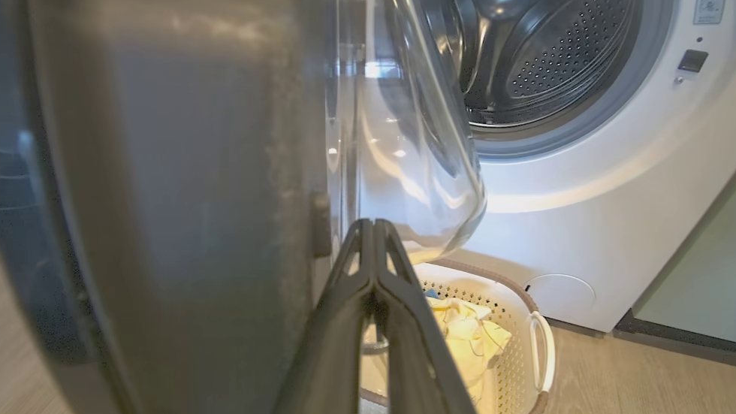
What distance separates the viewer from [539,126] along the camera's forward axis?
0.458 metres

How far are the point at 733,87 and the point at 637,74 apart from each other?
89 millimetres

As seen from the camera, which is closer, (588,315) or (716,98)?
(716,98)

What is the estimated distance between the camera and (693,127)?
386 mm

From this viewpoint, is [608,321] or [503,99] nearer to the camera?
[503,99]

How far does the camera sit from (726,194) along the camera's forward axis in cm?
42.0

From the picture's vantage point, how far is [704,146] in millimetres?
393

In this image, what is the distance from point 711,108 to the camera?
367 millimetres

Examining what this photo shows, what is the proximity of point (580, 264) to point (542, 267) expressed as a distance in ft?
0.177

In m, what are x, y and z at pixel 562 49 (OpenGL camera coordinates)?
(0.216, 0.174, -0.390)

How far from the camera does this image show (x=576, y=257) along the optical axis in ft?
1.805

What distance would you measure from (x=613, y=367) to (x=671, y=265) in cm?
21.4

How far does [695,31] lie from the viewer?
341 mm

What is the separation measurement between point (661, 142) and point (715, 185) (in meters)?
0.086

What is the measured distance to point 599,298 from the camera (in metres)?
0.589

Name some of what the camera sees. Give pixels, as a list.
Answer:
- door (178, 177)

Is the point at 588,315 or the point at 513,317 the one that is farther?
the point at 588,315

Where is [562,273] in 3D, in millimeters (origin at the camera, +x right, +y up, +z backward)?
(303, -104, -579)
